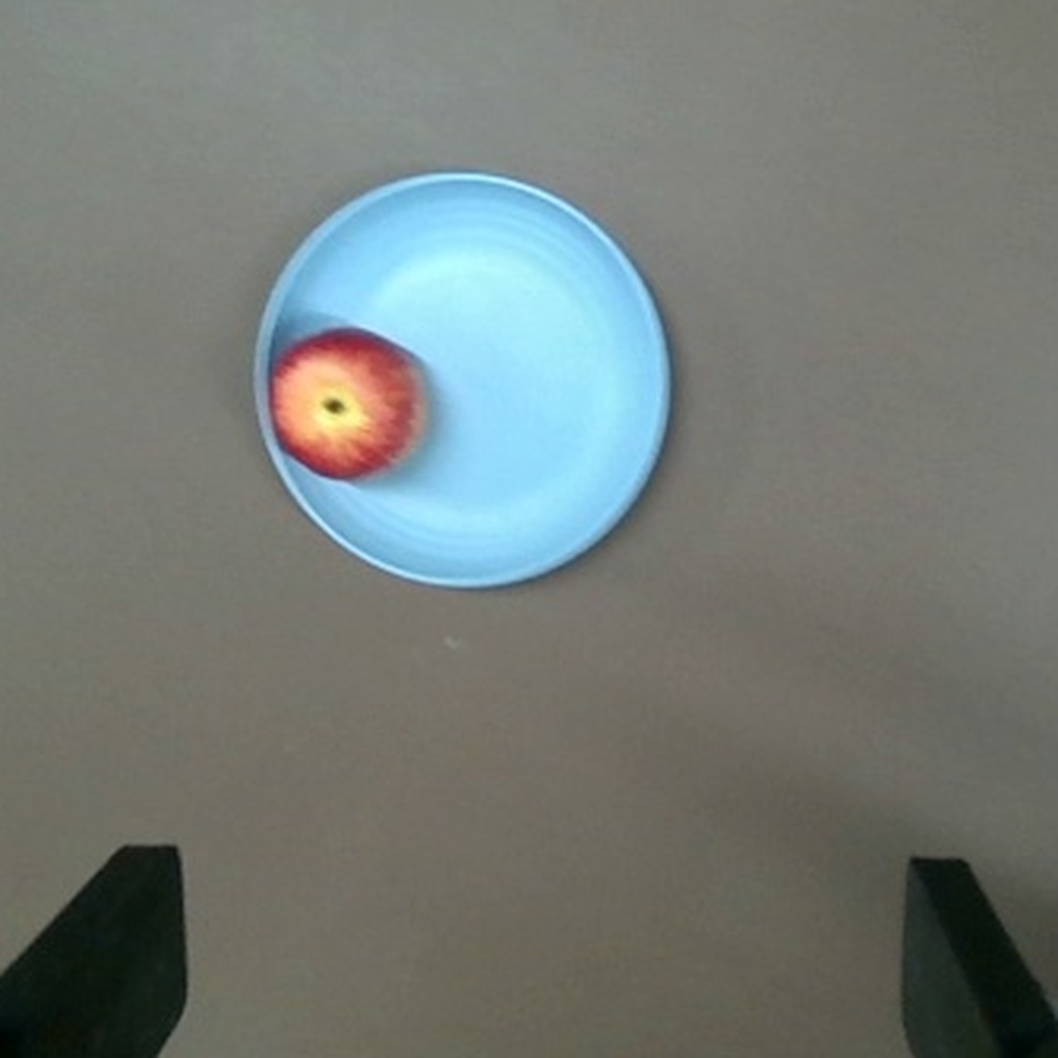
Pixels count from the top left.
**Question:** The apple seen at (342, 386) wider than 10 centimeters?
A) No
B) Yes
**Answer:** A

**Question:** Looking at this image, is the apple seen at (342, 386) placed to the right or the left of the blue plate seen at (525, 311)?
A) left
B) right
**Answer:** A

